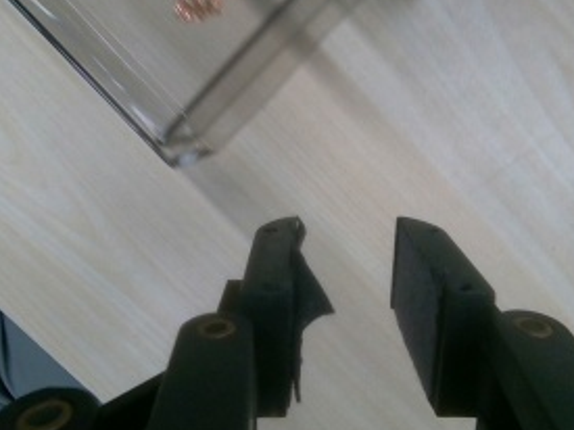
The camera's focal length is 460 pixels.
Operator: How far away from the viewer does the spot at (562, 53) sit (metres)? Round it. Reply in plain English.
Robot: Somewhere near 0.18 metres.
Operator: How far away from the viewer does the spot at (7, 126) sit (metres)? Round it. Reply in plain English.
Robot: Somewhere near 0.20 metres.
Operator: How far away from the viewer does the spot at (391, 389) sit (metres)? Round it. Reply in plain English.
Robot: Somewhere near 0.21 metres.
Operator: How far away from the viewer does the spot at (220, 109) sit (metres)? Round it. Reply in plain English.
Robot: Somewhere near 0.19 metres.
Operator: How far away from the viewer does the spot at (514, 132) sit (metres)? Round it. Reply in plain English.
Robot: Somewhere near 0.18 metres.
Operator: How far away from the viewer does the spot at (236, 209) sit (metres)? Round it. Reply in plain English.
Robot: Somewhere near 0.20 metres.
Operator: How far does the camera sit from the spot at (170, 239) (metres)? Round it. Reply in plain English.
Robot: 0.21 metres or so.
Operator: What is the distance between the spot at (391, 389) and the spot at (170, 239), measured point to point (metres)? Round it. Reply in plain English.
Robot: Just about 0.12 metres.
